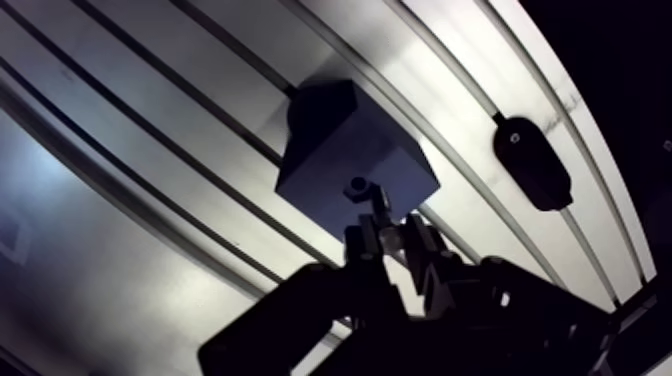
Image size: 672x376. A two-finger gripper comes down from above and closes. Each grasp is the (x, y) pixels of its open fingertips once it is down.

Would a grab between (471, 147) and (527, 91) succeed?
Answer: No

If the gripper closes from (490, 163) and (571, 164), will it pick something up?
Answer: No

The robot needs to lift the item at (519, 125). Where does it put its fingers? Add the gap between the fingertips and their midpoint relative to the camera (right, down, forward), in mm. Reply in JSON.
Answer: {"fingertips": [[505, 189], [560, 139]], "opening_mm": 67, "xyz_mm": [180, -23, 291]}

